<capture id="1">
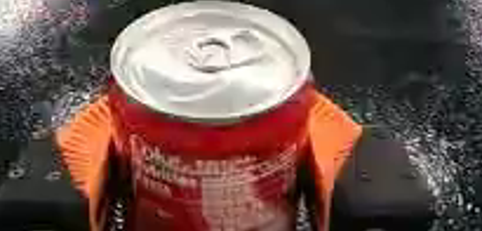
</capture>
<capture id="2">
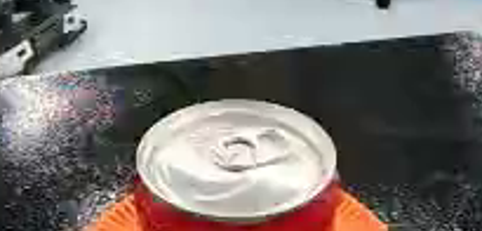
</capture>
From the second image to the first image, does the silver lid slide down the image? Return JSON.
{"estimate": "no"}
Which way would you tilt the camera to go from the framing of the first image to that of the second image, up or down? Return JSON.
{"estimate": "up"}
